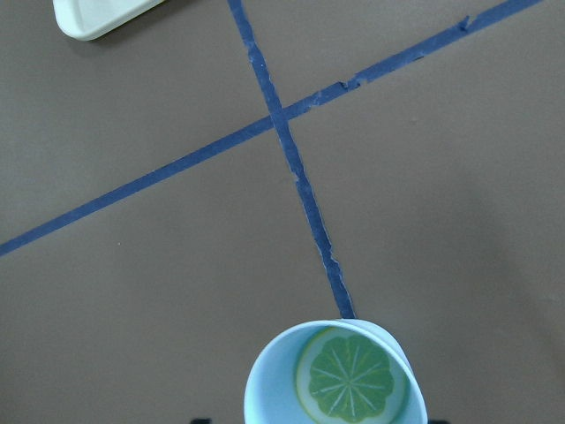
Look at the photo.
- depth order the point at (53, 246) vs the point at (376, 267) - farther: the point at (53, 246)
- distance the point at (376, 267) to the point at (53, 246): 260 mm
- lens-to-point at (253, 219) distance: 282 mm
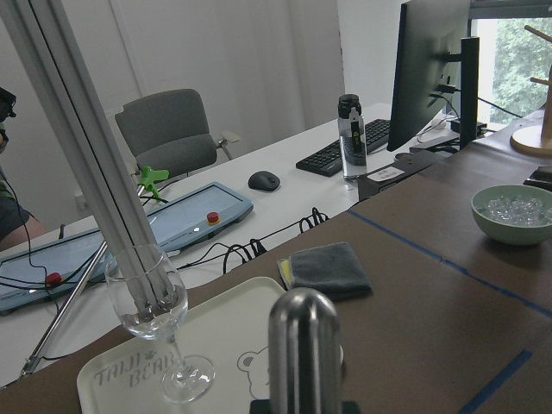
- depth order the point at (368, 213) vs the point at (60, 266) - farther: the point at (60, 266)
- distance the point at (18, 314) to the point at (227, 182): 651 mm
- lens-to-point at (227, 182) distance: 1269 mm
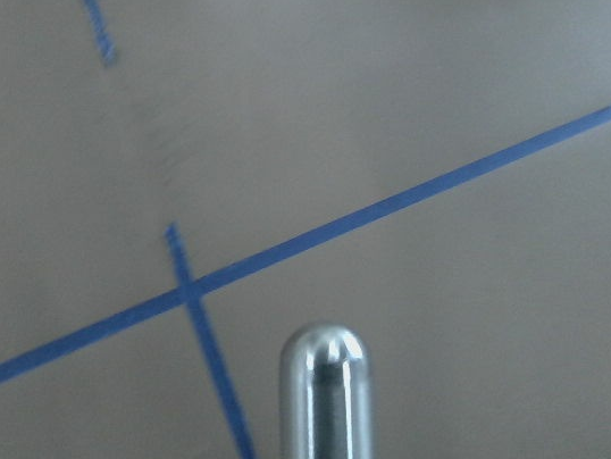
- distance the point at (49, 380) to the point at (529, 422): 277 mm
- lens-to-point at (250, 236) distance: 315 mm
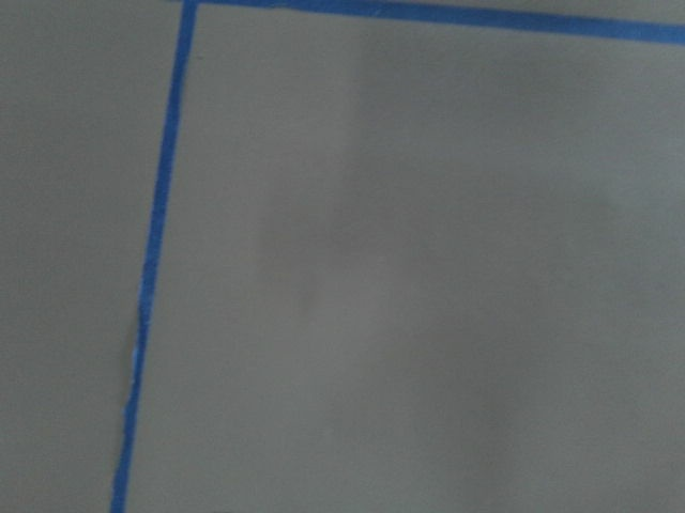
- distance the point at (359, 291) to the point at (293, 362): 57 mm
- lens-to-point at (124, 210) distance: 304 mm
